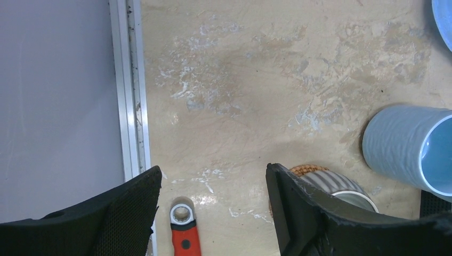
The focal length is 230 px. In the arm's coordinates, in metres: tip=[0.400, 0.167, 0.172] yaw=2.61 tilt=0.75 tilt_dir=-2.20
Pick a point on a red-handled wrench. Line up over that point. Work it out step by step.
Red-handled wrench: pixel (184, 229)
Going straight down, the gripper lands at: (211, 139)
Offset right in the picture ≈ -0.037 m
Offset up in the picture ≈ -0.118 m
Picture right, in the arm's axes = (cos(yaw), sin(yaw)) = (cos(2.61), sin(2.61)) = (-0.862, 0.507)
Picture up, in the arm's axes = (-sin(yaw), cos(yaw)) = (-0.507, -0.862)
Move = offset right · picture right + offset up · picture up = -0.037 · (-0.862, 0.507) + (-0.118) · (-0.507, -0.862) = (0.092, 0.083) m
Goal = tip + move = (0.400, 0.167) + (0.092, 0.083) = (0.492, 0.250) m
Length of the move = √(0.092² + 0.083²) = 0.124 m
Already lined up (within 0.02 m)? 0.124 ≥ 0.02, so no
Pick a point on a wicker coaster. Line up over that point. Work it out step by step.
Wicker coaster: pixel (301, 169)
Going straight down, the gripper lands at: (211, 139)
Offset right in the picture ≈ 0.124 m
Offset up in the picture ≈ -0.043 m
Picture right, in the arm's axes = (cos(yaw), sin(yaw)) = (cos(2.61), sin(2.61)) = (-0.862, 0.507)
Picture up, in the arm's axes = (-sin(yaw), cos(yaw)) = (-0.507, -0.862)
Move = offset right · picture right + offset up · picture up = 0.124 · (-0.862, 0.507) + (-0.043) · (-0.507, -0.862) = (-0.085, 0.100) m
Goal = tip + move = (0.400, 0.167) + (-0.085, 0.100) = (0.315, 0.267) m
Length of the move = √((-0.085)² + 0.100²) = 0.131 m
Already lined up (within 0.02 m)? 0.131 ≥ 0.02, so no
